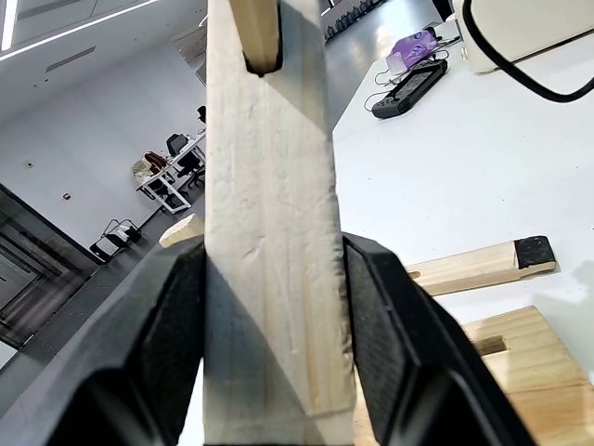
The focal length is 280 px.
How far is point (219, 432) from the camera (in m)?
0.070
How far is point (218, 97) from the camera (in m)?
0.090
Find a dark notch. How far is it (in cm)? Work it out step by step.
Pixel: (256, 16)
Edges: (241, 39), (280, 31)
Size in the image = sqrt((280 - 241)**2 + (39 - 31)**2) = 40 px
Physical size ~ 1.2 cm
Distance from the camera = focal length * physical size / size in the image = 280 * 1.2 / 40 = 8.4 cm
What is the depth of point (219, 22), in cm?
9.5
